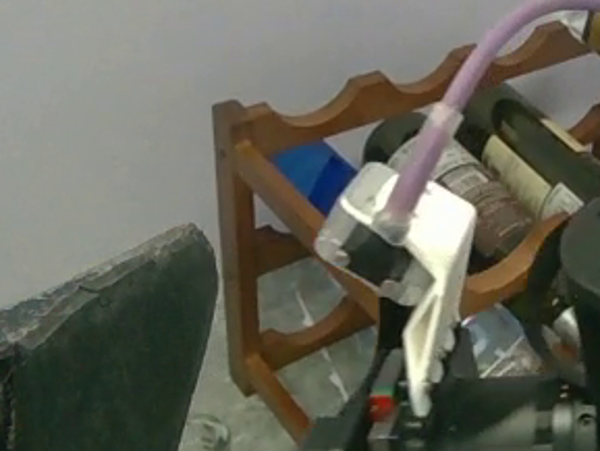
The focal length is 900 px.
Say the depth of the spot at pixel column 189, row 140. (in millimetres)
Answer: 810
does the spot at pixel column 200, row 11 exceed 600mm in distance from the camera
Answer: Yes
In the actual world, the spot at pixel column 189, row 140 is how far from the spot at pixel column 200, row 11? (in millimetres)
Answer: 119
